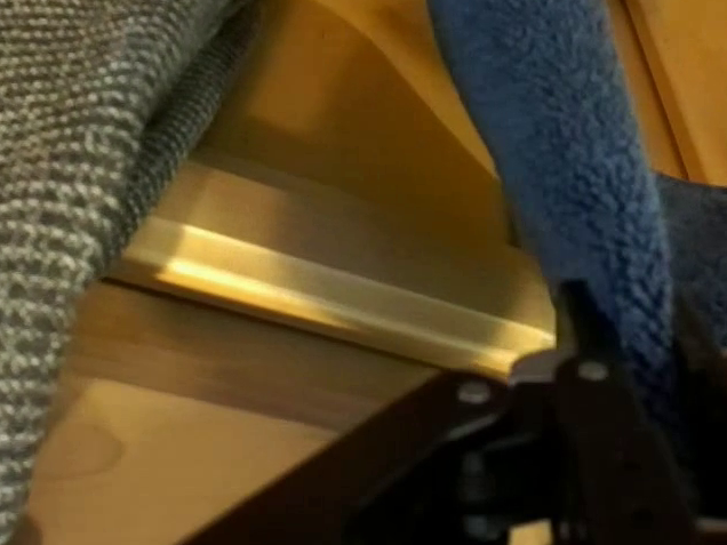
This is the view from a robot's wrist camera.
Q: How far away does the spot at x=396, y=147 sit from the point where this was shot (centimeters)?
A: 31.8 centimeters
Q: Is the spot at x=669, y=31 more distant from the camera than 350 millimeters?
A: yes
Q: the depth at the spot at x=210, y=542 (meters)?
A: 0.093 meters
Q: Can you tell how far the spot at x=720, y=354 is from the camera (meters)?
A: 0.130 meters
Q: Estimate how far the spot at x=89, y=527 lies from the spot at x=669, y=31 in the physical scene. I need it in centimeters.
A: 44.6 centimeters
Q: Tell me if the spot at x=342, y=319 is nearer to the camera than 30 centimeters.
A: yes
